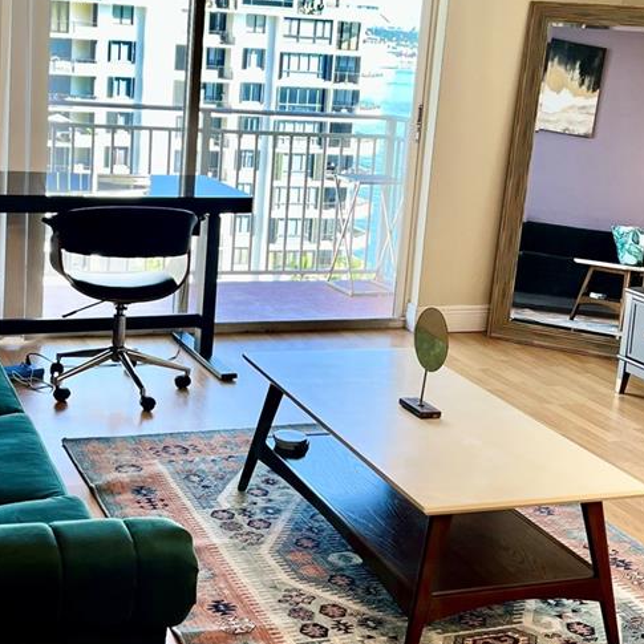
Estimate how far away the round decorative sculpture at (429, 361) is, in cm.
328.1
